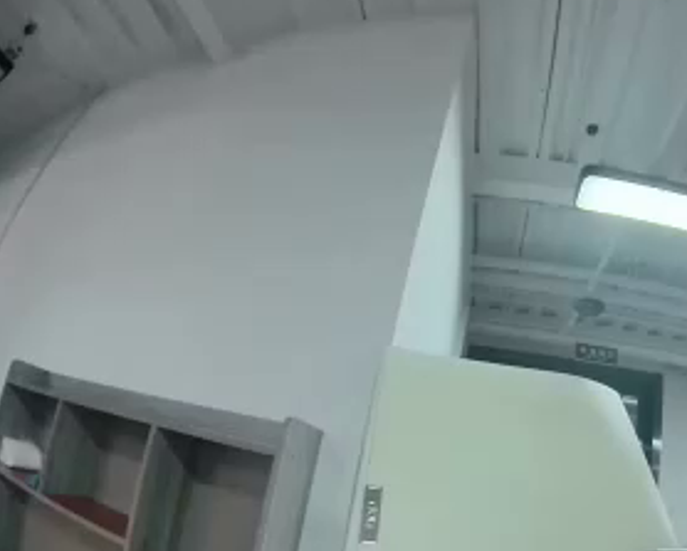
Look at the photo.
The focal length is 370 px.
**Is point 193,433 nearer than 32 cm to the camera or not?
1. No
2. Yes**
1.

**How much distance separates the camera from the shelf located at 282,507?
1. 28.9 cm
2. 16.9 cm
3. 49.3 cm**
3.

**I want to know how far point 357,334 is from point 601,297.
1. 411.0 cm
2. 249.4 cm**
2.

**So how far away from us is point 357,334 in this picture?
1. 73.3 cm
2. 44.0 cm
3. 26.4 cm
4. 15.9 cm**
1.

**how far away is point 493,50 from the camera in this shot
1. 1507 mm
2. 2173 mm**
1.

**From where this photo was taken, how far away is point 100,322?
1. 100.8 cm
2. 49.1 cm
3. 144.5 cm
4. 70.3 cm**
1.

